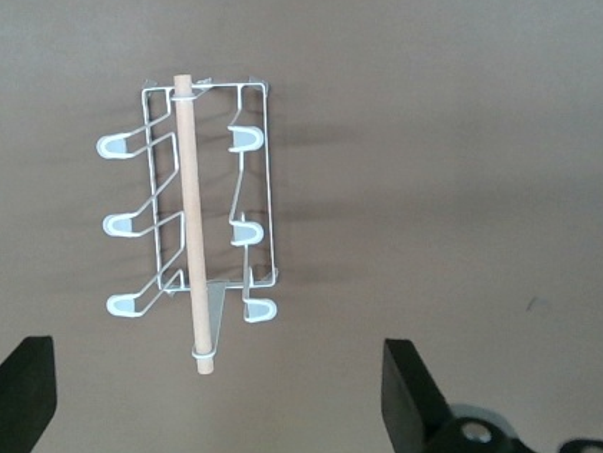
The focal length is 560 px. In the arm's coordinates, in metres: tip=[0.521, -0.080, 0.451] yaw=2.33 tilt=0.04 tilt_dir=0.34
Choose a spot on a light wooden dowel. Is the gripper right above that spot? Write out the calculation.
Light wooden dowel: at (184, 80)
Spot straight below the gripper: (252, 166)
Gap right in the picture ≈ -0.047 m
Gap up in the picture ≈ 0.091 m
Picture right, in the arm's axes = (cos(yaw), sin(yaw)) = (cos(2.33), sin(2.33)) = (-0.688, 0.725)
Picture up, in the arm's axes = (-sin(yaw), cos(yaw)) = (-0.725, -0.688)
Move = gap right × picture right + gap up × picture up = -0.047 × (-0.688, 0.725) + 0.091 × (-0.725, -0.688) = (-0.034, -0.097) m
Target = tip + move = (0.521, -0.080) + (-0.034, -0.097) = (0.487, -0.177) m
Distance to move = √((-0.034)² + (-0.097)²) = 0.103 m
Lined up (within 0.02 m)? 0.103 ≥ 0.02, so no
